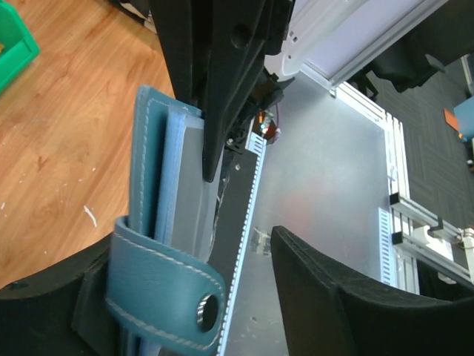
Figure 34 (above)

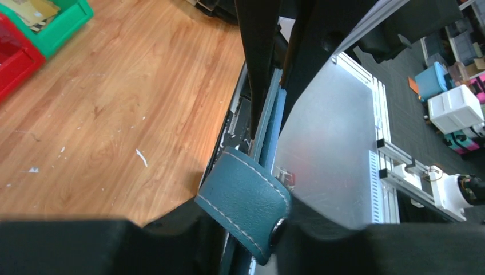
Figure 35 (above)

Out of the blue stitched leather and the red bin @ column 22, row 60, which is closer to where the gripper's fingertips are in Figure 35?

the blue stitched leather

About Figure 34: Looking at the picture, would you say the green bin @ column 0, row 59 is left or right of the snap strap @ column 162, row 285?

left

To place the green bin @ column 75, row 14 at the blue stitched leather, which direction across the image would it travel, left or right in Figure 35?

right

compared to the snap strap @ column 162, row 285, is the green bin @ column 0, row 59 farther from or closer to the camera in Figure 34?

farther

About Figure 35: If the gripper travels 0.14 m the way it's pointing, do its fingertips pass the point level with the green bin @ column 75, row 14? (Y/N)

N

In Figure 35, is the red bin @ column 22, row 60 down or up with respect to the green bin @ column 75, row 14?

down

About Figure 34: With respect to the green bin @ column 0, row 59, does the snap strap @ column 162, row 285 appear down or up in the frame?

down

